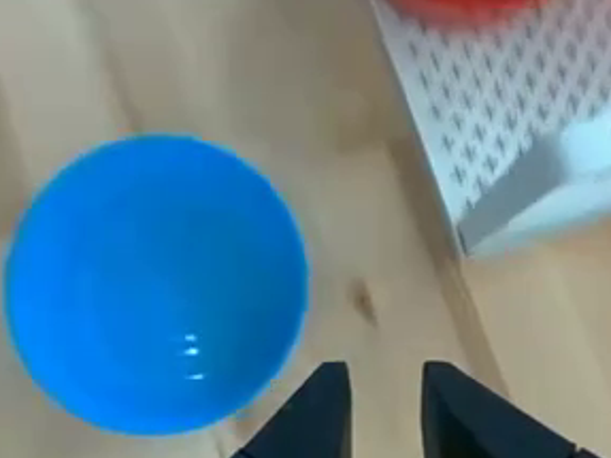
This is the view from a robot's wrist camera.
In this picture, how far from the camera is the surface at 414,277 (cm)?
31.8

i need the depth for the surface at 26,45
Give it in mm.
343

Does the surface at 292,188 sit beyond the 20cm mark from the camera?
yes

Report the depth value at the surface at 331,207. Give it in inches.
12.8

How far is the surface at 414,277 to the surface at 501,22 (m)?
0.126

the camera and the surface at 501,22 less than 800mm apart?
yes

